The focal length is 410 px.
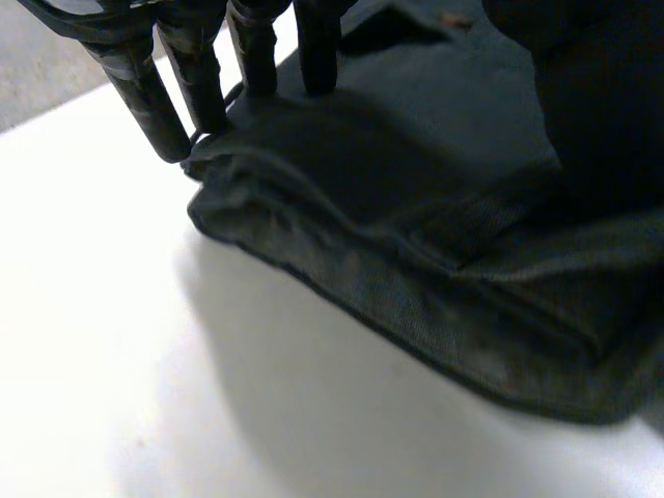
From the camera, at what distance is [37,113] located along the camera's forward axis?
0.525 meters

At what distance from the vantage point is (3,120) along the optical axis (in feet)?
1.682

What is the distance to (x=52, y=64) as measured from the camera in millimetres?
511
